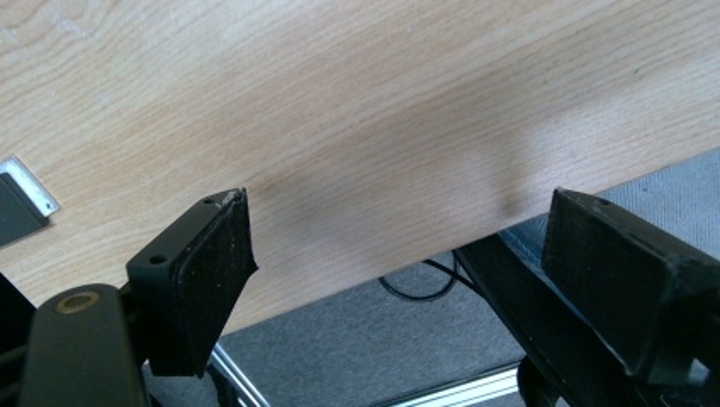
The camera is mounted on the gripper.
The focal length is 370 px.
The distance between the lens and the surface at <379, 33> is 3.8 inches.
From the viewpoint, the surface at <359, 275> is farther than the surface at <180, 29> by approximately 1.1 inches.
The camera sees the surface at <444, 43> at a depth of 3.8 inches.
The distance between the camera and the surface at <175, 77> comes out to 4.1 inches.
